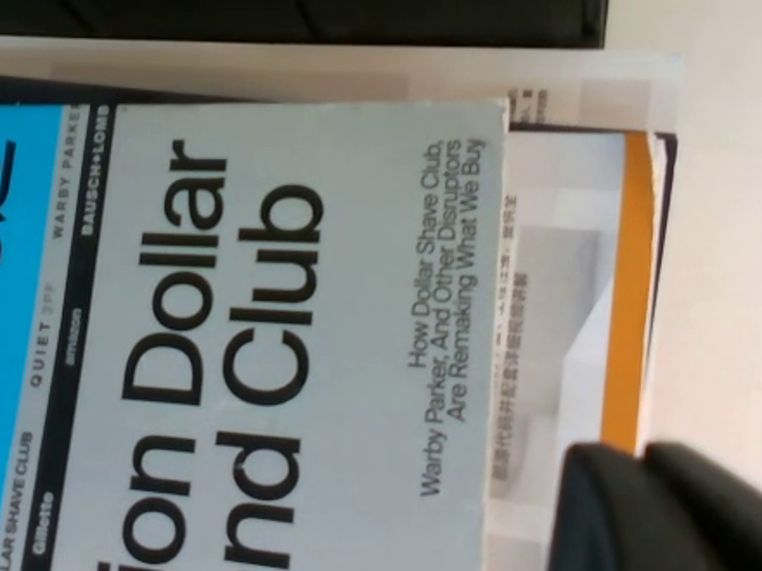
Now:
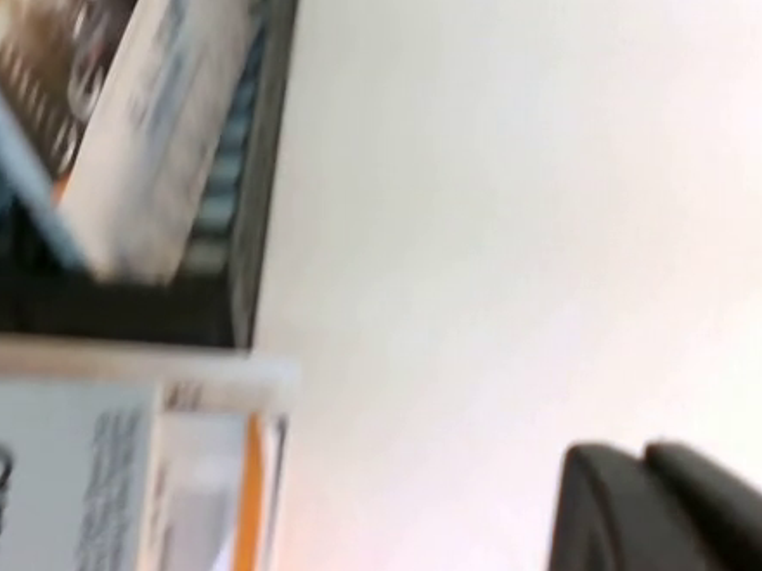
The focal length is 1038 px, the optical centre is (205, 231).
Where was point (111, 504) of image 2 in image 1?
[452, 254]
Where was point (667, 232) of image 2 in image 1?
out of view
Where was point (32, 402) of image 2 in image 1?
[340, 129]
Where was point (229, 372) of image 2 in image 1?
[586, 70]
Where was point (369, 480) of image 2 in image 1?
out of view
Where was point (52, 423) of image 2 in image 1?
[369, 154]
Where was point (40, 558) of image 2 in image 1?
[367, 318]
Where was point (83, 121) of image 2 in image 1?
out of view
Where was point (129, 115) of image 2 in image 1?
out of view
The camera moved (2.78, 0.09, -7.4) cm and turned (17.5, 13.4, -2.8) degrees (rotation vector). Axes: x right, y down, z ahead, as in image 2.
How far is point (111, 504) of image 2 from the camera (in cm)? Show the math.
Match in image 1: (452, 254)
Lens distortion: small
With the camera's turn undone = (452, 254) rotated by (-17.5, -13.4, 2.8) degrees = (200, 586)
Shift in x = 200 − 111 = 89 px
Pixels from centre = 200 − 205 = -5 px
Depth = (focal length × move right − pixels from centre × move ahead) / shift = (1038 × 2.78 − (-5) × (-7.4)) / 89 = (2885.64 − 37) / 89 = 2848.64 / 89 = 32.0 cm
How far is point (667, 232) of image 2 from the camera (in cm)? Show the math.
Match in image 1: out of view, so can't triangulate
Estimated depth ≈ 47.8 cm
